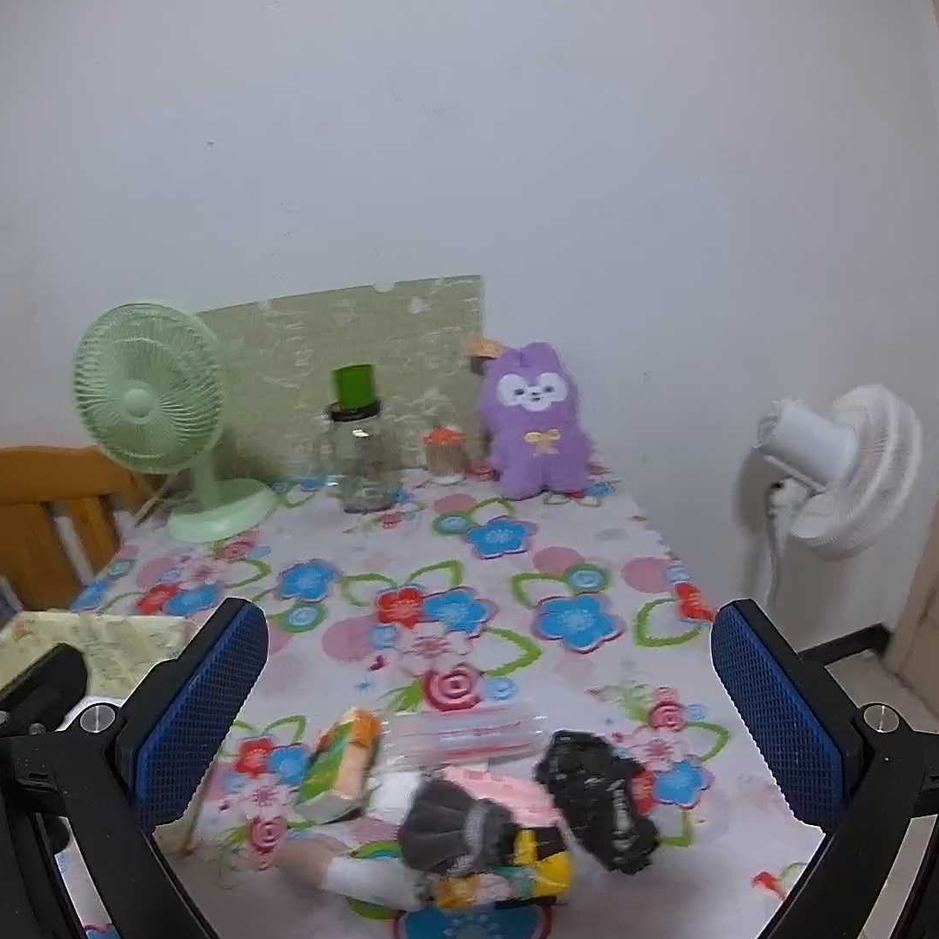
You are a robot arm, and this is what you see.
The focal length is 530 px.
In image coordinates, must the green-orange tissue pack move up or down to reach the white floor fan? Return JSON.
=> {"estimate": "up"}
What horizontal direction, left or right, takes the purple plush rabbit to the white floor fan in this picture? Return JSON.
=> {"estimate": "right"}
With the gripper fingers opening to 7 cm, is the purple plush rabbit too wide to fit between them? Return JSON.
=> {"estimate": true}
